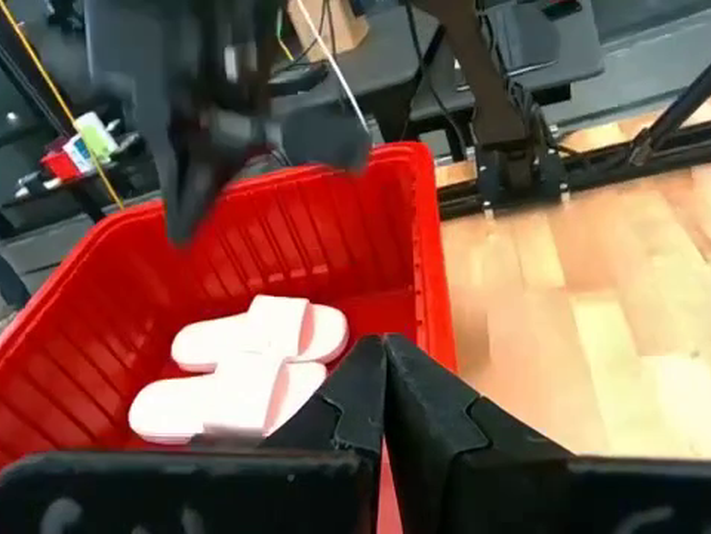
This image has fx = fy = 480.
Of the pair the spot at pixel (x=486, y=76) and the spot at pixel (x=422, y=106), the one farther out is the spot at pixel (x=422, y=106).
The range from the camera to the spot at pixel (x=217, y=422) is 53 cm.
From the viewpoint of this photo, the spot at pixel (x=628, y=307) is 53 cm away.
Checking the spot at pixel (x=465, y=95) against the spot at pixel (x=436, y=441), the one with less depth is the spot at pixel (x=436, y=441).
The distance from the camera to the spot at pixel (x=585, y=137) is 81 cm.
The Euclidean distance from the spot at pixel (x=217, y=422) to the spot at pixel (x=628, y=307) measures 47 cm.
